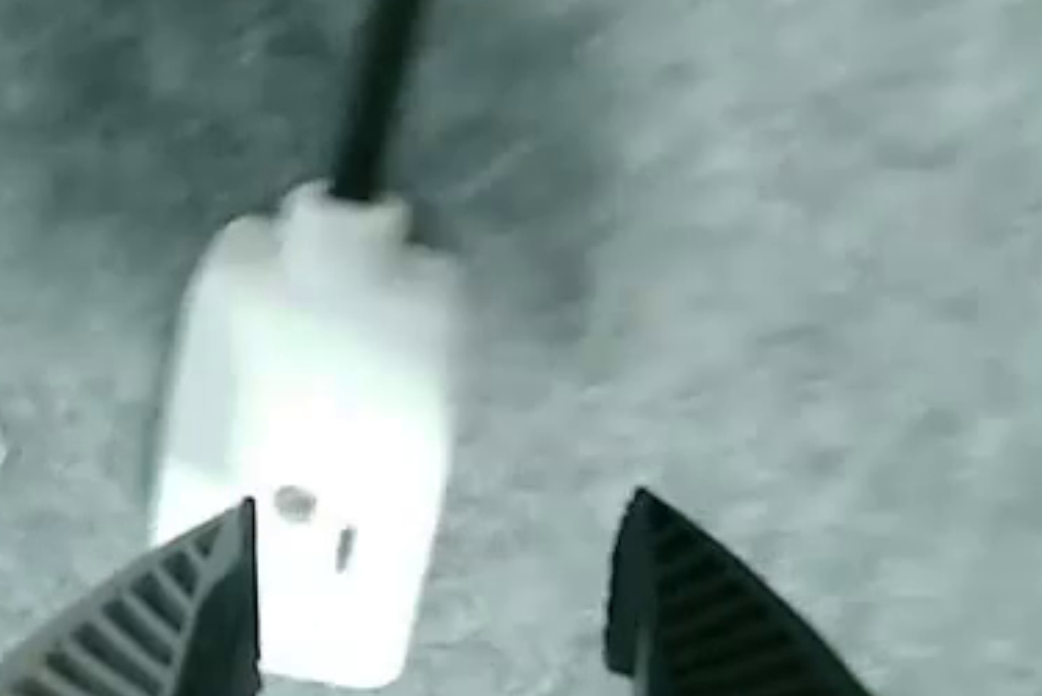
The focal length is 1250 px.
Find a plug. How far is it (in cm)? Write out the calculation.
Position in the image: (311, 386)
Edge pixels: (168, 407), (449, 455)
Size in pixels = sqrt((449 - 168)**2 + (455 - 407)**2) = 285 px
Physical size ~ 3.2 cm
Distance from the camera = focal length * physical size / size in pixels = 1250 * 3.2 / 285 = 14.0 cm
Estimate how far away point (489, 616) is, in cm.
16.1
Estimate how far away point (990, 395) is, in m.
0.146
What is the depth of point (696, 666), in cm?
10.1
